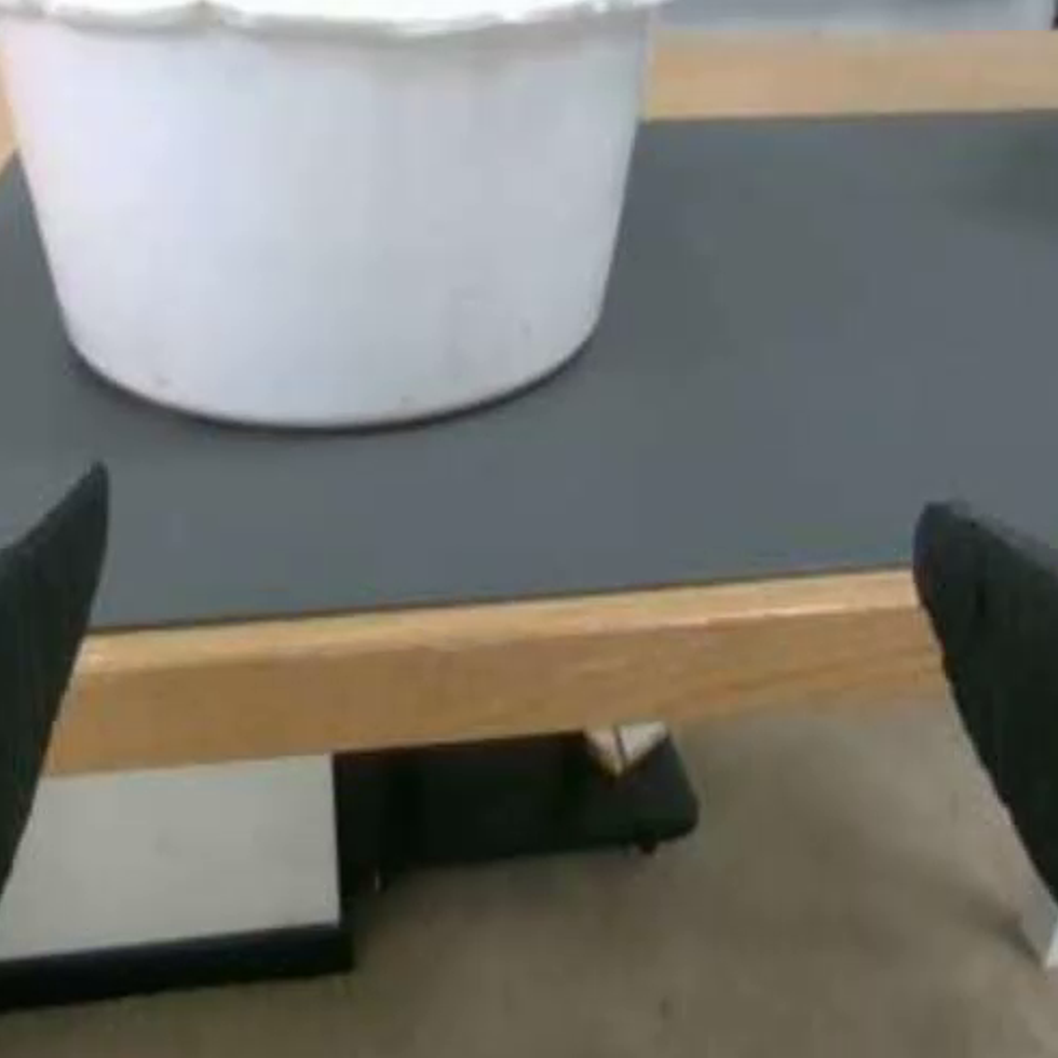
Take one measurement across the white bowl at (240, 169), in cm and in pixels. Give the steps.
True size: about 19.1 cm
Opposite edges: (22, 169), (629, 169)
Size in pixels = 629 - 22 = 607 px
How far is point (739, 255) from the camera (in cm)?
45.7
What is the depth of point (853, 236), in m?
0.48
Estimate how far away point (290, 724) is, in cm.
27.4
